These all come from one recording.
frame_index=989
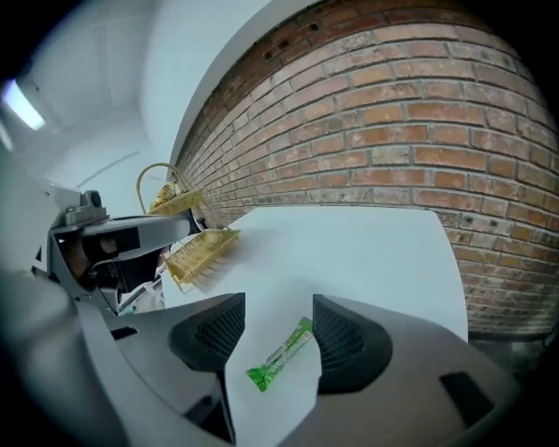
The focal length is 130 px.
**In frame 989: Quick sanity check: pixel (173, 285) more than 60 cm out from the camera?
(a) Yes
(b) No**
(b)

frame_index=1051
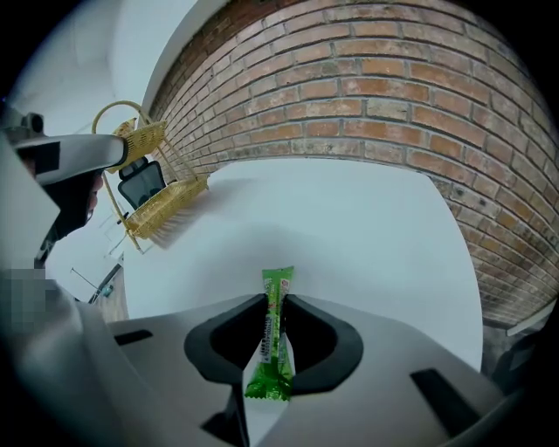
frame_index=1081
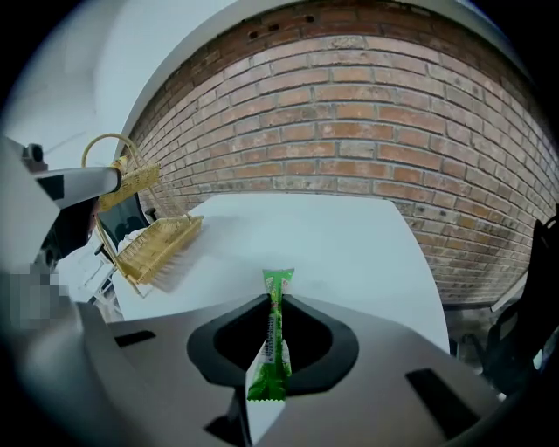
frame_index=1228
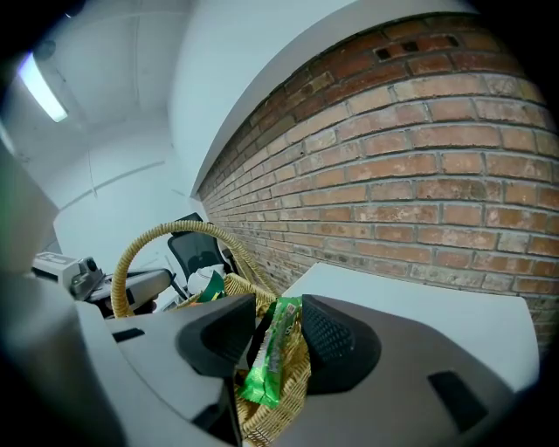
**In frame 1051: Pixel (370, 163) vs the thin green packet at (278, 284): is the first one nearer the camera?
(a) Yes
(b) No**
(b)

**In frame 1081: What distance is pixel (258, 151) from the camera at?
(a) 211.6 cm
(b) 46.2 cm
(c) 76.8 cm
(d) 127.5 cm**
(b)

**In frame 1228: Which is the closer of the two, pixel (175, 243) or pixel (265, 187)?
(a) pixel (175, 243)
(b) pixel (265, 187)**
(b)

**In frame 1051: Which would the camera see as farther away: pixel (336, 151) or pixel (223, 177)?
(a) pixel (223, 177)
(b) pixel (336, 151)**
(a)

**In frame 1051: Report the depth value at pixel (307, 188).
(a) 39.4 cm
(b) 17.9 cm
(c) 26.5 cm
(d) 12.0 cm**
(c)

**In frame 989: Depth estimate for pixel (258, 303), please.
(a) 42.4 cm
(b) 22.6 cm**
(b)

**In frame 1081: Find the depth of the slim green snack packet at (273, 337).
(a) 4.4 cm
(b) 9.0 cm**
(b)

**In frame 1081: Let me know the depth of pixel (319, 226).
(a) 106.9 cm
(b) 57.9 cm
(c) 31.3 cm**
(c)

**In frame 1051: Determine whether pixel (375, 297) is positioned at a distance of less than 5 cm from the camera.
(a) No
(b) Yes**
(a)

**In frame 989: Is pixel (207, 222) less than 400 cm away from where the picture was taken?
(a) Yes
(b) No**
(a)

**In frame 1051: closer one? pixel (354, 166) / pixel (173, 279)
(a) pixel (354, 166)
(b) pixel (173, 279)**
(b)

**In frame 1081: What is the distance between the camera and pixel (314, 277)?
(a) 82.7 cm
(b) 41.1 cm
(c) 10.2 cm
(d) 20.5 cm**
(d)

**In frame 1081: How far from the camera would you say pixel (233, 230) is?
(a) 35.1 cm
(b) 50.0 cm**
(a)

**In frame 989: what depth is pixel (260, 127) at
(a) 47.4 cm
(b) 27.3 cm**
(a)

